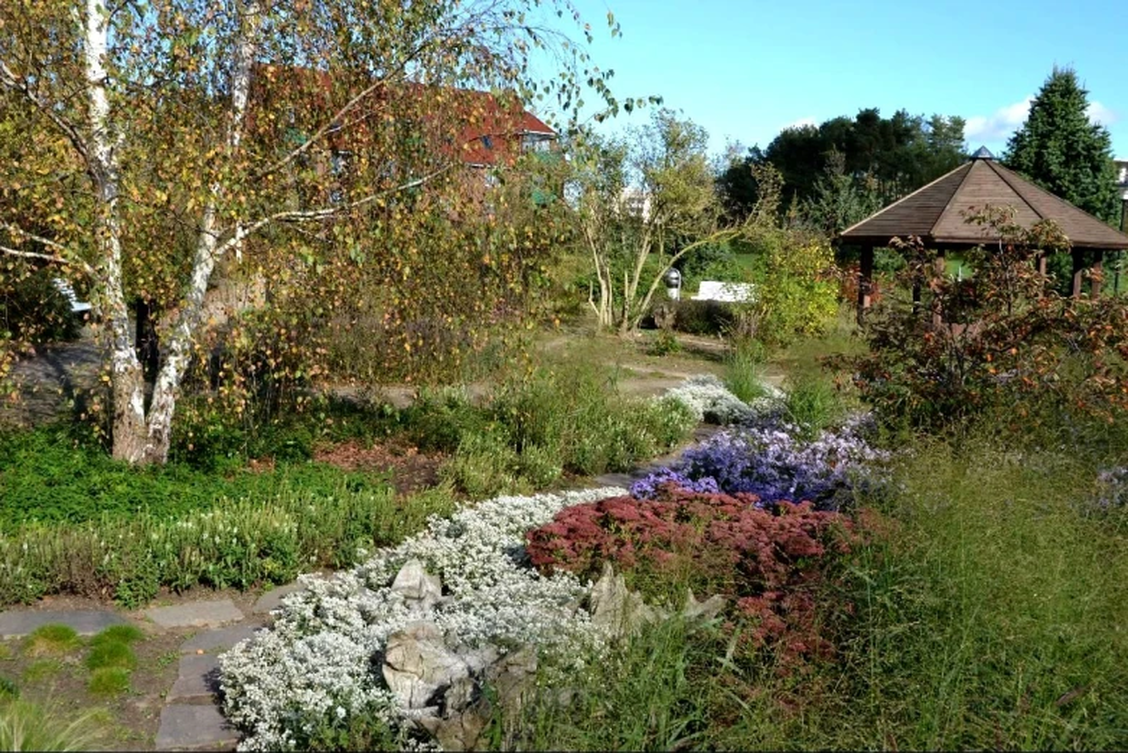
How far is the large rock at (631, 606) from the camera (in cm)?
376.4
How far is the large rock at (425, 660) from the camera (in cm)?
351.0
